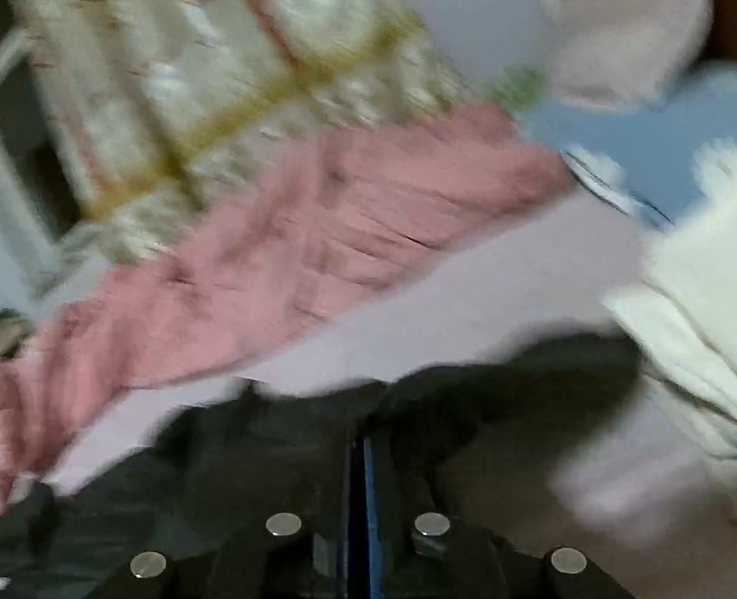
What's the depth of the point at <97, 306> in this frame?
approximately 94.0 cm
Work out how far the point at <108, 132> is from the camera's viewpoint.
approximately 109.7 cm
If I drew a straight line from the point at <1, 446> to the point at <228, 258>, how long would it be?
approximately 56.4 cm
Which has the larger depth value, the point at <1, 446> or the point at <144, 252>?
the point at <144, 252>
